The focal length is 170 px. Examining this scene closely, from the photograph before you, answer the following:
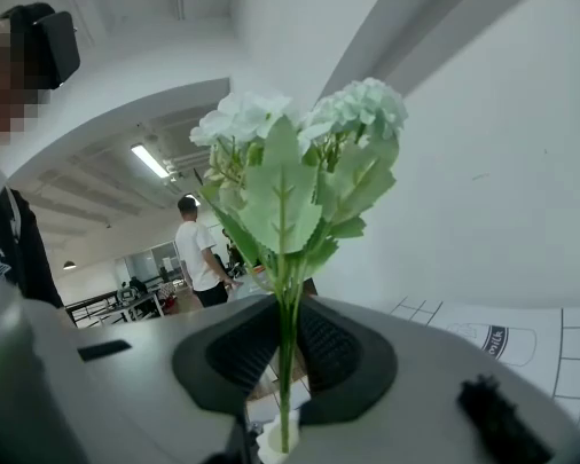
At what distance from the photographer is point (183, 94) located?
85.1 centimetres

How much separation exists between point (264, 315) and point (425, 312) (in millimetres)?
491

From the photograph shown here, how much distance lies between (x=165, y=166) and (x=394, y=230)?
3417 millimetres

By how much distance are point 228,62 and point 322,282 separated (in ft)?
5.258

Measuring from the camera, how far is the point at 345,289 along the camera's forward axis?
0.796 metres

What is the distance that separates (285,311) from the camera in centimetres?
10.6

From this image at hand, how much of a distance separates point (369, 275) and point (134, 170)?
4.183m

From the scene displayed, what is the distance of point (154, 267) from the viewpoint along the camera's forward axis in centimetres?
448.3

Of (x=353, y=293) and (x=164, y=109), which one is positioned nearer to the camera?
(x=353, y=293)

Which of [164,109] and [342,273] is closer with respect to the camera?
[342,273]

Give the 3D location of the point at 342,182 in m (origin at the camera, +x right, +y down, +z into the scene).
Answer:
(0.030, -0.028, 0.093)

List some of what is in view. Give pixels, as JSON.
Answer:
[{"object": "flower stem", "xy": [285, 352]}, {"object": "printed bottle drawing", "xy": [506, 341]}, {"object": "flowers", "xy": [300, 179]}]

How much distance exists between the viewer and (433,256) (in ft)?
1.575

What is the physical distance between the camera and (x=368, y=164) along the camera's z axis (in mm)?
90

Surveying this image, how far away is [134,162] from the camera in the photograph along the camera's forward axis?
7.934ft

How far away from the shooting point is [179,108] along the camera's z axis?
95.2 cm

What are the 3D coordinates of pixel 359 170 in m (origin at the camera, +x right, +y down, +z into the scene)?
(0.040, -0.035, 0.091)

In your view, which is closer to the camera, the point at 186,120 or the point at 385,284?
the point at 385,284
